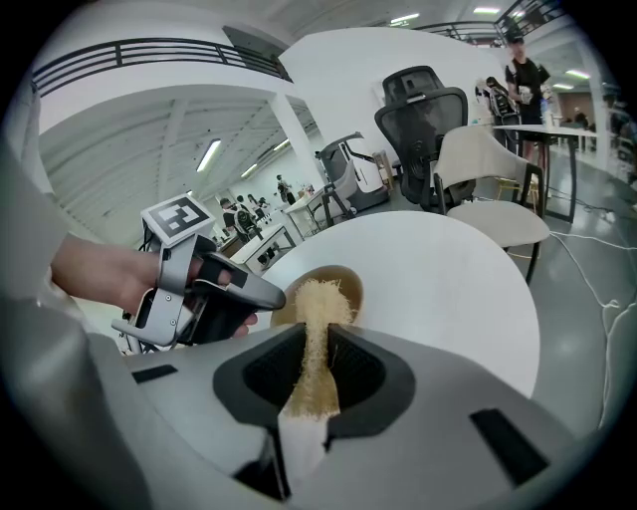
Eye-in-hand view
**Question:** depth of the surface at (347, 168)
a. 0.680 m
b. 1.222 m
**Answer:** b

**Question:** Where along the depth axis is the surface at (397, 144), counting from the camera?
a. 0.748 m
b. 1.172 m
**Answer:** a

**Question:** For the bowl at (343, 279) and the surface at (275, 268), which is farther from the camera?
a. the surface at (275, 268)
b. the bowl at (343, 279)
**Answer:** a

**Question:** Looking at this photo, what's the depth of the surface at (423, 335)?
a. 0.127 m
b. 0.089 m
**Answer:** a

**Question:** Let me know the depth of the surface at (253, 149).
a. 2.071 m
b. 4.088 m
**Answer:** b

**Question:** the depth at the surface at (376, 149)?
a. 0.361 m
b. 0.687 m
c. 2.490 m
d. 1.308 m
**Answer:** c

